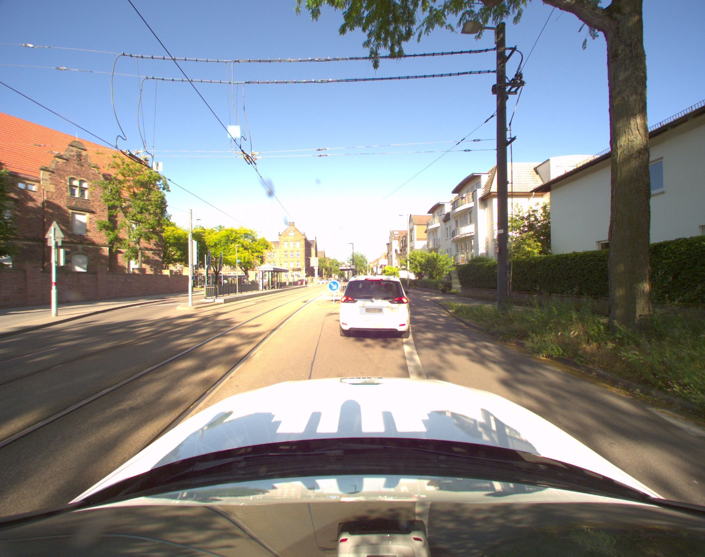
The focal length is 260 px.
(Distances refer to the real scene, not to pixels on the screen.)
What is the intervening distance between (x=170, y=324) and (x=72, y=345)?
2956 millimetres

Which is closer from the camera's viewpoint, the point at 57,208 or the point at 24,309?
the point at 24,309

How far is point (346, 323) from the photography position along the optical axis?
6.50m

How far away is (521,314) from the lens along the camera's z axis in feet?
21.3

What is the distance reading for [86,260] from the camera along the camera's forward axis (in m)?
31.2

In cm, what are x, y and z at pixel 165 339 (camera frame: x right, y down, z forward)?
(-513, 165, 706)

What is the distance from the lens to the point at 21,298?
1488 cm

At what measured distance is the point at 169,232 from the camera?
55.0 meters

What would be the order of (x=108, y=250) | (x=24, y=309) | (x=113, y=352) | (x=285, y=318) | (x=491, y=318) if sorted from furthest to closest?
(x=108, y=250), (x=24, y=309), (x=285, y=318), (x=491, y=318), (x=113, y=352)

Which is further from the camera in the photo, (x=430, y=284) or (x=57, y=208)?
(x=57, y=208)

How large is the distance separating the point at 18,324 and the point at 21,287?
877 cm

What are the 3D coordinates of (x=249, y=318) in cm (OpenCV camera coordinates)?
(-442, 166, 1074)

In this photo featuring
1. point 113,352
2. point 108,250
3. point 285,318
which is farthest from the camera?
point 108,250

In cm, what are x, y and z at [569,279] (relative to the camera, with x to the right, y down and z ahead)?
(774, 9, 964)

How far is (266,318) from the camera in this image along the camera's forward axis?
418 inches

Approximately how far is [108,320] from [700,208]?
23155mm

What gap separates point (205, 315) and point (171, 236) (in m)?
52.5

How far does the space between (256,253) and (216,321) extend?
5040 cm

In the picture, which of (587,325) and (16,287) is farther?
(16,287)

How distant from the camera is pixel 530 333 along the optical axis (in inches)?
218

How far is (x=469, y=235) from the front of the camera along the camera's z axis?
2599 centimetres

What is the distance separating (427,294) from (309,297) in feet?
34.6

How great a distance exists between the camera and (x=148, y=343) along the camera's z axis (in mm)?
6675
